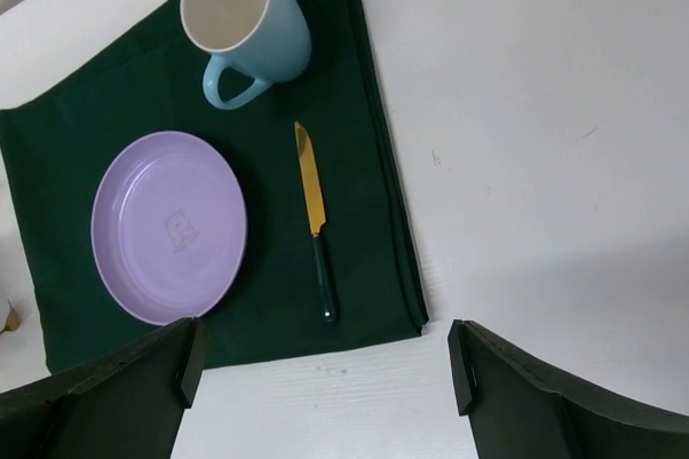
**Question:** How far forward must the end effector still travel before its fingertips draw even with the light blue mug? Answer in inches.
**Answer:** 10.7

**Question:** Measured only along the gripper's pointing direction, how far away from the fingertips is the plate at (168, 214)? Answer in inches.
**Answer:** 10.9

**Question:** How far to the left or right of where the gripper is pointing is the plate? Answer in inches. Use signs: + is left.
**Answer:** 7.3

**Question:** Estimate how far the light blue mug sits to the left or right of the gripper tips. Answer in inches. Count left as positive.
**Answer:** 2.5

